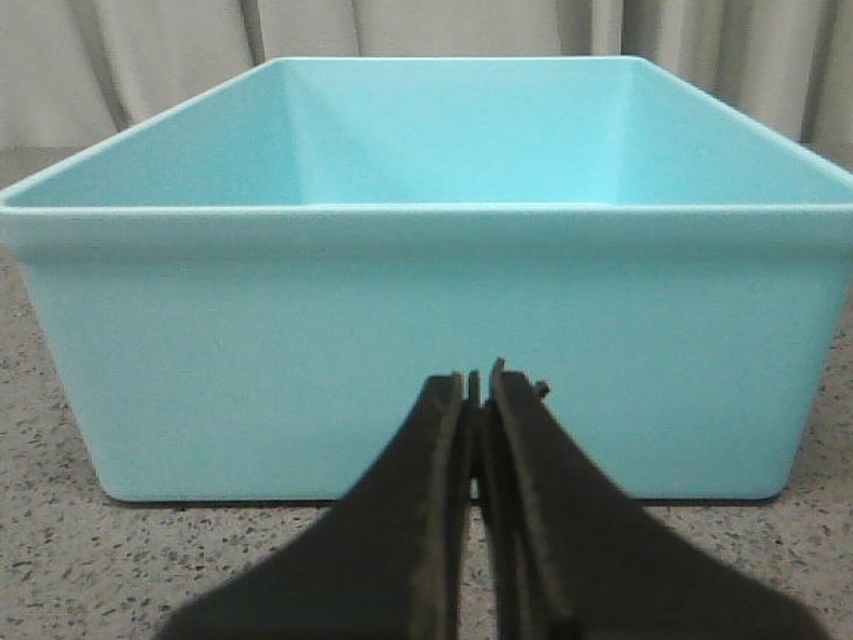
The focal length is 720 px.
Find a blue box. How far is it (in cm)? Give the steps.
Location: (444, 345)
Edge pixels: (25, 280), (850, 278)
Span in the image = sqrt((850 - 25)**2 + (280 - 278)**2) = 825 px
True span ~ 22.0 cm
Distance from the camera = focal length * true span / span in the image = 720 * 22.0 / 825 = 19.2 cm
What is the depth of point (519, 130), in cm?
48.9
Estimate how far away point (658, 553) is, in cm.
6.7
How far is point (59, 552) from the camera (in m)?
0.215
